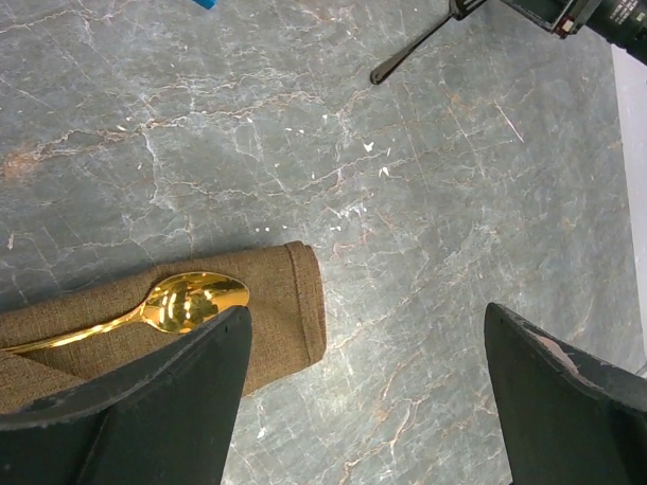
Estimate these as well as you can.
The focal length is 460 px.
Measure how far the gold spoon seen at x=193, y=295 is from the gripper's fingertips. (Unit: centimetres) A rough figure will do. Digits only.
13

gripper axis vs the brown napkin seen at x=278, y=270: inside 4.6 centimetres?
nope

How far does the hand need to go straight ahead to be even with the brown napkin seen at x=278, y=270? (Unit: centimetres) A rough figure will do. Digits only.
8

